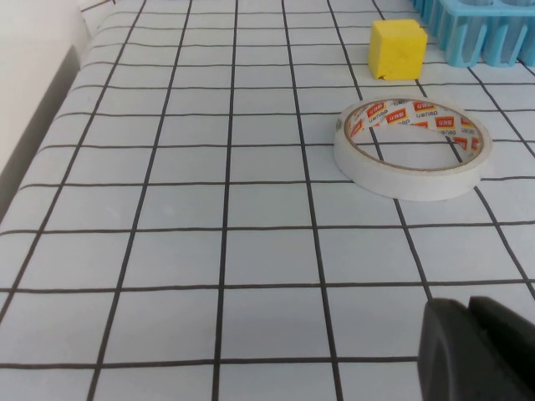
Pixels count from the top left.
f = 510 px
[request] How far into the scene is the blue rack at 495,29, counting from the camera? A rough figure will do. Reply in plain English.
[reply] Estimated at 420 mm.
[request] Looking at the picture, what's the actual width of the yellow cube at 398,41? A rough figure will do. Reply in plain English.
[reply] Approximately 46 mm.
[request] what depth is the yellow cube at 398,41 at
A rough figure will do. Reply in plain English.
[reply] About 401 mm.
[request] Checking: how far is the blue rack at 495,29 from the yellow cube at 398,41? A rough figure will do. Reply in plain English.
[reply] 87 mm
